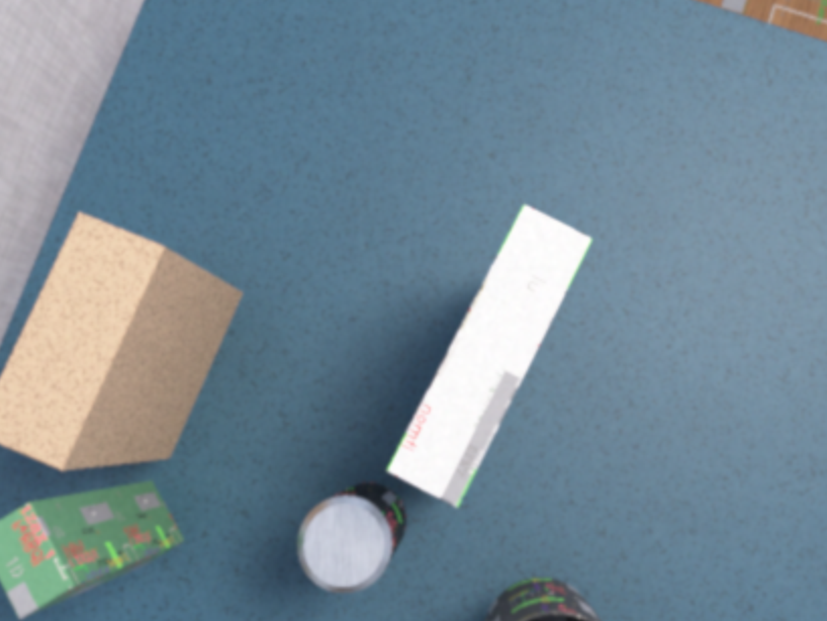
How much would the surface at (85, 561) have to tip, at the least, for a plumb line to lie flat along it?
about 0°
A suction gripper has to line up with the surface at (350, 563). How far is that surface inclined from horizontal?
about 0°
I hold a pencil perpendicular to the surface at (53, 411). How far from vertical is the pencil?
about 0°
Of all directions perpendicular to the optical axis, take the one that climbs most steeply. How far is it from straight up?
about 82°
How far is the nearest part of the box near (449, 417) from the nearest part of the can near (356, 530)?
about 0.03 m
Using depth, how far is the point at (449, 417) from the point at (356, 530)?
about 0.11 m
